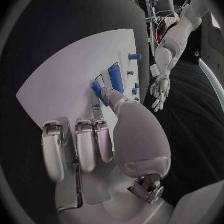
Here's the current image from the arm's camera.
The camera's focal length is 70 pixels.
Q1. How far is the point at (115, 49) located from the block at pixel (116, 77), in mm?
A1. 80

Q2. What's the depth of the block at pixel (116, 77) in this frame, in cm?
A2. 14.7

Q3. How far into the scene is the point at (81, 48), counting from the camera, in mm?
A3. 100

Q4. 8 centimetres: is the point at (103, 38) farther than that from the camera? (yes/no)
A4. yes

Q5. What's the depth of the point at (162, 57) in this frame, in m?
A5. 0.222

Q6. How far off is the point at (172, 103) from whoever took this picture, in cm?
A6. 74.0

